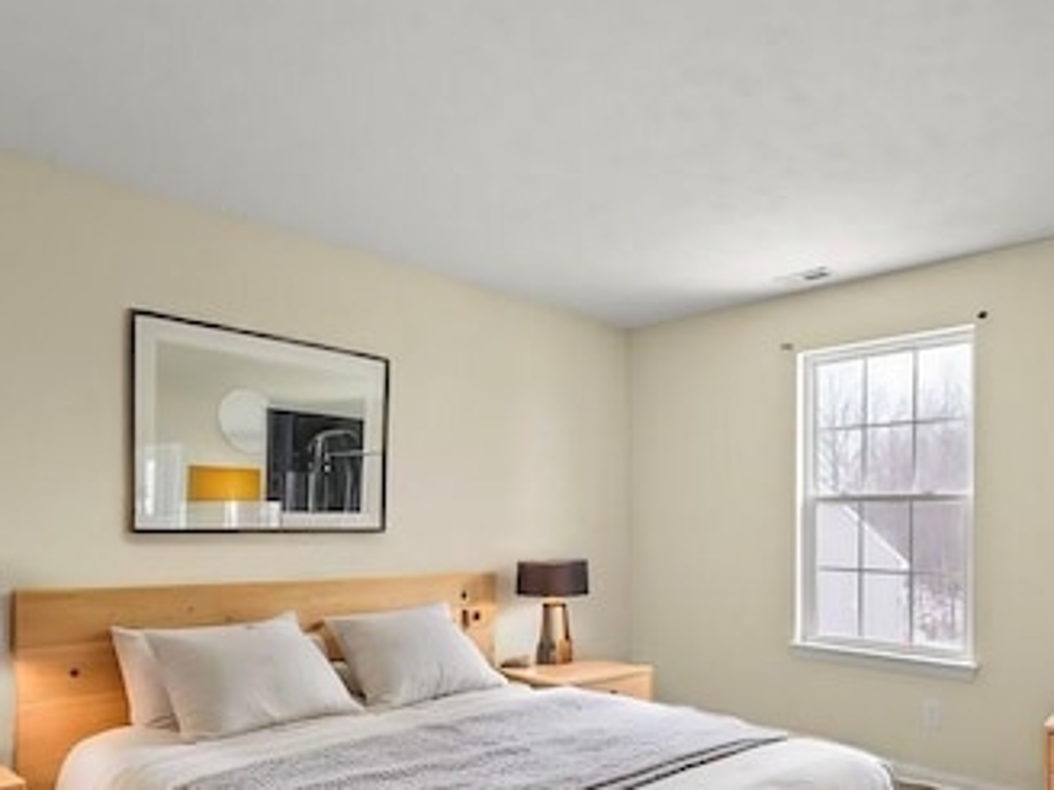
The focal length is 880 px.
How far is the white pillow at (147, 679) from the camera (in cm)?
310.4
